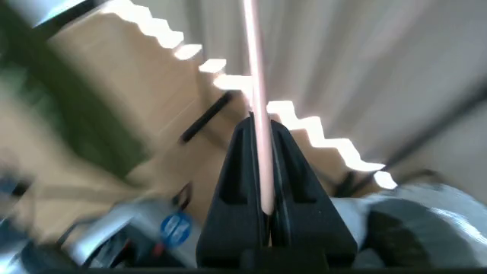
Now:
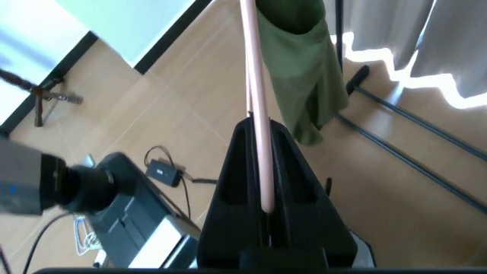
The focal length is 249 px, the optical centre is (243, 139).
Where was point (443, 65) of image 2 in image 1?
[282, 93]
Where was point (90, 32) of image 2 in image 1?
out of view
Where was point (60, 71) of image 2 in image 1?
out of view
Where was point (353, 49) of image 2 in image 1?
[223, 74]
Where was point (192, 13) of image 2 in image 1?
[70, 15]
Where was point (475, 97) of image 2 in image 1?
[303, 120]
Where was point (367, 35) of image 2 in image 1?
[232, 63]
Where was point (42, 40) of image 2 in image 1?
out of view
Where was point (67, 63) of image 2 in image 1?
out of view
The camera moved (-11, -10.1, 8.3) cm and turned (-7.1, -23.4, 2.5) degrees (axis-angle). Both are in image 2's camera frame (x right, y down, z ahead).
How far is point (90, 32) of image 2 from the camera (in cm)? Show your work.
Match in image 1: out of view, so can't triangulate
Depth ≈ 207.0 cm
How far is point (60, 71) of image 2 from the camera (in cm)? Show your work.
Match in image 1: out of view, so can't triangulate
Depth ≈ 211.0 cm
